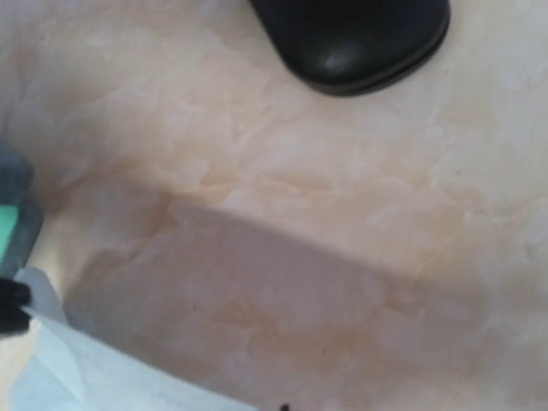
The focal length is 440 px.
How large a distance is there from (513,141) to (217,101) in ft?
0.367

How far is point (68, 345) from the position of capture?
0.165m

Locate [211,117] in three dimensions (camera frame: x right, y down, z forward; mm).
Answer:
(-23, -34, 168)

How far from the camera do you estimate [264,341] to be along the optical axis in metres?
0.155

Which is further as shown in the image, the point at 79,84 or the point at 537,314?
the point at 79,84

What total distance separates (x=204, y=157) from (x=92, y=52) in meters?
0.077

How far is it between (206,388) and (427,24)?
14.8 centimetres

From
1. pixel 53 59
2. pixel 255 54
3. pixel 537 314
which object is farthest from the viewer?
pixel 53 59

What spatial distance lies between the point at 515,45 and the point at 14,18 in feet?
0.772

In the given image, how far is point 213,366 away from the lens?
158 mm

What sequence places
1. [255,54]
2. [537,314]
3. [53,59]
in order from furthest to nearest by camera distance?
[53,59] > [255,54] > [537,314]

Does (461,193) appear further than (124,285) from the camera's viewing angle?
No

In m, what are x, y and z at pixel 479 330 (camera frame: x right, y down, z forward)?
(0.072, 0.043, 0.139)

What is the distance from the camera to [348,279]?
151mm

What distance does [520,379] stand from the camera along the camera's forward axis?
13.4cm

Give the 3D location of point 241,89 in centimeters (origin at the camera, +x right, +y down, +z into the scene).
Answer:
(-1.1, -4.5, 16.7)

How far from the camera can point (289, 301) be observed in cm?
15.5

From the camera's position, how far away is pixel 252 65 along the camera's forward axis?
16.7 cm

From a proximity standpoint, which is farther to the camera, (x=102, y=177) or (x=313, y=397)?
(x=102, y=177)

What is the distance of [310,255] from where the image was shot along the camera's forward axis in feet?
0.508

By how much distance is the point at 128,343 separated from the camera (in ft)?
0.547

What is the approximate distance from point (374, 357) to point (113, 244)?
11.0 centimetres

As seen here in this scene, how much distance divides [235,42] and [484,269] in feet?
0.418
